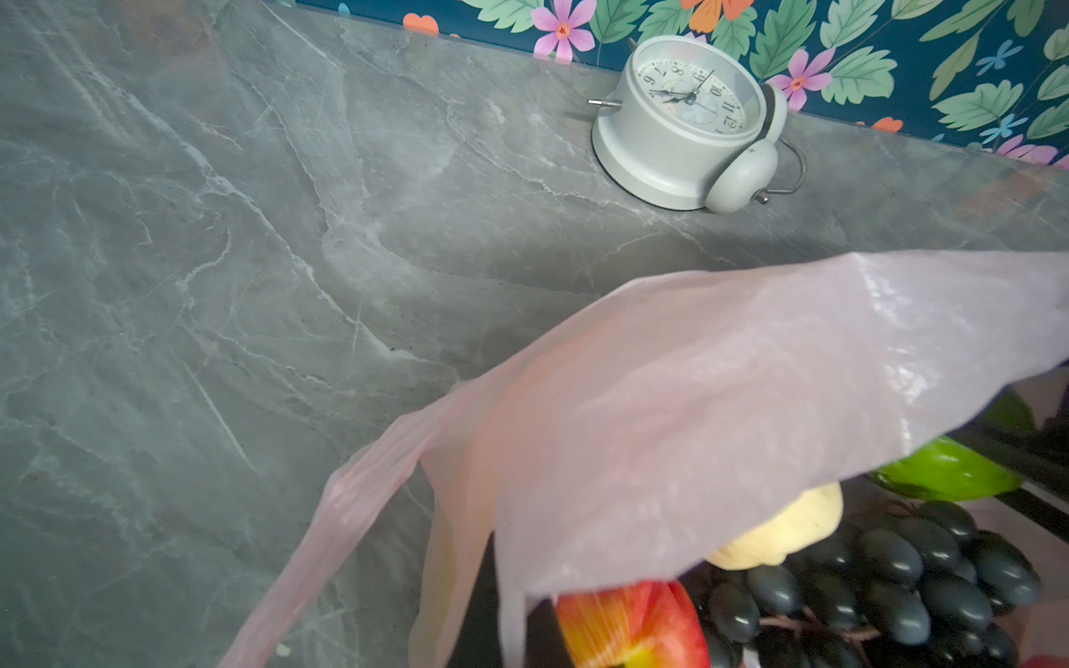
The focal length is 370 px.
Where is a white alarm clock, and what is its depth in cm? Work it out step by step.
Location: (688, 126)
Edges: (593, 143), (786, 107)
Apparent size = √((786 - 593)² + (143 - 107)²) = 196 px
Physical size ≈ 13.7 cm
Distance = focal length × physical size / apparent size = 370 × 13.7 / 196 = 25.9 cm
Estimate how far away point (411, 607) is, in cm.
16.0
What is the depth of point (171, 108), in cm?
24.5
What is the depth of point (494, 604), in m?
0.069
